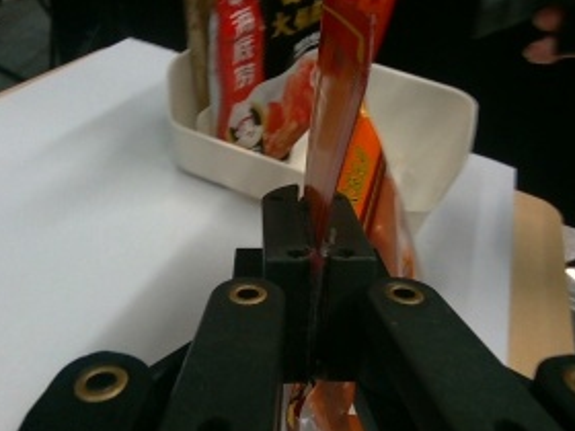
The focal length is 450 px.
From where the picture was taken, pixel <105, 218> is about 332 millimeters away.
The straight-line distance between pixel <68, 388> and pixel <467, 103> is 389 millimeters.
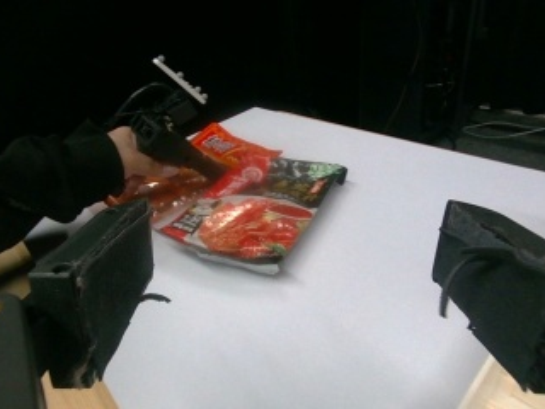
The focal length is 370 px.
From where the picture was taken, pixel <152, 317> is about 333 millimeters away.
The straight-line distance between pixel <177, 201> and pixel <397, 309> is 298 millimeters.
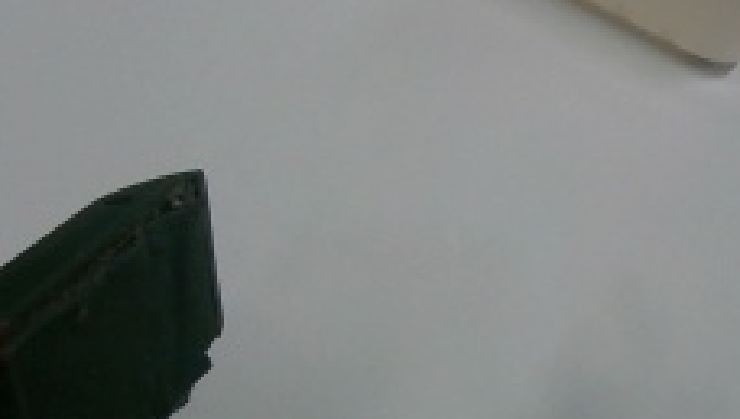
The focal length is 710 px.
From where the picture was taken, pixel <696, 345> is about 196 millimeters away.
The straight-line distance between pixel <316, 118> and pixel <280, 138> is 16 millimeters.
